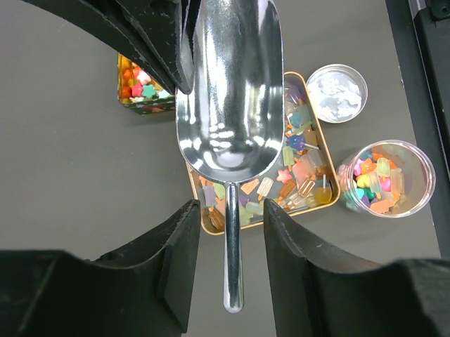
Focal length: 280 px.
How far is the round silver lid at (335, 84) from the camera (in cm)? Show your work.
True span ≈ 8.8 cm
Edge pixels: (328, 64), (349, 120)
Apparent span = √((349 - 328)² + (120 - 64)²) = 60 px
Distance = focal length × true span / apparent span = 280 × 8.8 / 60 = 41.1 cm
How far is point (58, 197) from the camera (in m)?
0.465
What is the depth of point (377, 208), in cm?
34.5
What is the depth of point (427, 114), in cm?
38.7
